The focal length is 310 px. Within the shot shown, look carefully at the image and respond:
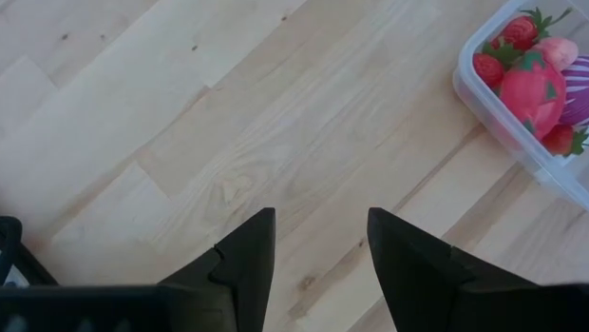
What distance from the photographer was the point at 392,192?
0.874 feet

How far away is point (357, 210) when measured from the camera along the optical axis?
0.870ft

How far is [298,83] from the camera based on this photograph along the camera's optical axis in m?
0.274

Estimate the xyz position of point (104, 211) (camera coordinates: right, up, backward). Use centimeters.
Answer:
(-16.4, -4.0, -26.5)

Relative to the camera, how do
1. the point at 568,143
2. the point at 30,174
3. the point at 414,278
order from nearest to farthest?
the point at 414,278
the point at 568,143
the point at 30,174

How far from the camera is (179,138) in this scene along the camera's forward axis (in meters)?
0.270

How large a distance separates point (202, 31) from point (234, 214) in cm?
16.6

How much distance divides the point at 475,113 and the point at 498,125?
26 mm

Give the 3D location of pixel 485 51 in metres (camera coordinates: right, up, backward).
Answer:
(0.158, 0.094, -0.252)

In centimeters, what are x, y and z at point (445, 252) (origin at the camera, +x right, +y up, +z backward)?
(3.5, -2.0, -7.1)

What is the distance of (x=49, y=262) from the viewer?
262mm

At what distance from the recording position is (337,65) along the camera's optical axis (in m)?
0.275

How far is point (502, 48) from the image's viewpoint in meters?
0.249

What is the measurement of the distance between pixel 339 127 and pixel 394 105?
5.3cm

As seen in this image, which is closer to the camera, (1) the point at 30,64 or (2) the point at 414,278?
(2) the point at 414,278

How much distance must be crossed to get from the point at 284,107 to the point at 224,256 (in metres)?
0.216

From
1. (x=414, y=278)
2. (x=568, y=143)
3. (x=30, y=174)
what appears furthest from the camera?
(x=30, y=174)

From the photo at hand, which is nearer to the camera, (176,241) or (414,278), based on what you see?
(414,278)

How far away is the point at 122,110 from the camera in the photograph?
0.891 ft

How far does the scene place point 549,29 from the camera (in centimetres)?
26.6

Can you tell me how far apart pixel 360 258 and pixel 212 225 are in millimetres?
130

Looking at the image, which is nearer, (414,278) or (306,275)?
(414,278)

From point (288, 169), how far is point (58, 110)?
21.0 cm
